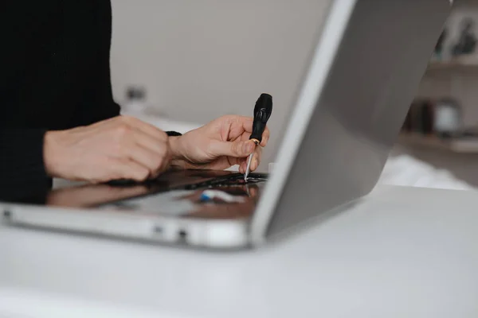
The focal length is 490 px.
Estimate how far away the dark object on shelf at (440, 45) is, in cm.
316.8
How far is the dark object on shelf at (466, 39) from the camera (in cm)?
309.2
